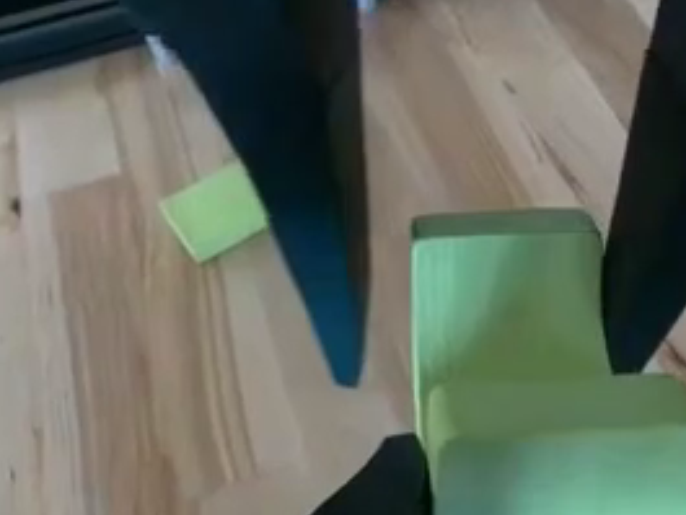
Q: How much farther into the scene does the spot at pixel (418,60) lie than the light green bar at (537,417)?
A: Approximately 13.0 inches
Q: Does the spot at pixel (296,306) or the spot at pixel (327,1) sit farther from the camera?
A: The spot at pixel (296,306)
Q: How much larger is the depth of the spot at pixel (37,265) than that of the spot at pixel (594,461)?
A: Approximately 11.4 inches
